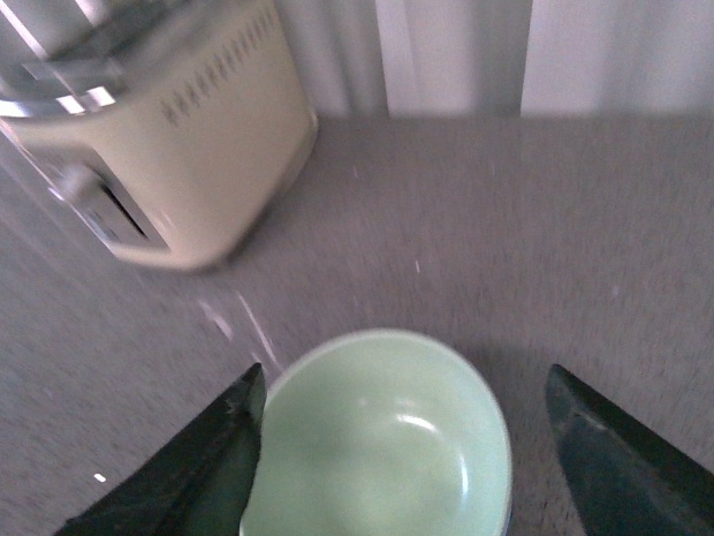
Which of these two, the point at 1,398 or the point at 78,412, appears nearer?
the point at 78,412

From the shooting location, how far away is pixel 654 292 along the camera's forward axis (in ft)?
1.045

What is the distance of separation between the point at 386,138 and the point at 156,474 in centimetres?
48.9

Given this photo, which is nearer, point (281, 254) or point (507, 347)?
point (507, 347)

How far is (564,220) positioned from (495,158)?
0.350ft

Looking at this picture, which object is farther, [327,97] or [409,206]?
[327,97]

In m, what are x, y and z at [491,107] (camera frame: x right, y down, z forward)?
(0.148, -0.177, 0.506)

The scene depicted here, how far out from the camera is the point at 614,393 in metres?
0.279

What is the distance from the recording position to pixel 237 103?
0.408 metres

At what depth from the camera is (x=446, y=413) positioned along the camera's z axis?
0.262 meters

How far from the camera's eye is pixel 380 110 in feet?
1.808

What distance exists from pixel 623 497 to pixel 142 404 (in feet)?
1.165

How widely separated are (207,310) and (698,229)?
0.401 metres

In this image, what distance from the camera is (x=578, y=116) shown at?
0.466 metres

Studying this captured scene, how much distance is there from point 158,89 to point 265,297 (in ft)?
0.592

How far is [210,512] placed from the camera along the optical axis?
0.071m

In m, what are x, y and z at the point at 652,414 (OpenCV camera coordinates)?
(0.174, 0.086, 0.266)

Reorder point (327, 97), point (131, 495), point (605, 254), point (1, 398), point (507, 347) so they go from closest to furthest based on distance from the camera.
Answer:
point (131, 495) < point (507, 347) < point (605, 254) < point (1, 398) < point (327, 97)

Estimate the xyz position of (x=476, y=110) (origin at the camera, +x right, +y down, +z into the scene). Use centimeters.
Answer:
(13.2, -17.5, 50.7)

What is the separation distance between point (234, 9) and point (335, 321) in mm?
278

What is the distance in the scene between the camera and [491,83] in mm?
488

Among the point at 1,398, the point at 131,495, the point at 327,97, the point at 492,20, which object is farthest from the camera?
the point at 327,97

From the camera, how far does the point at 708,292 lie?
0.309 m
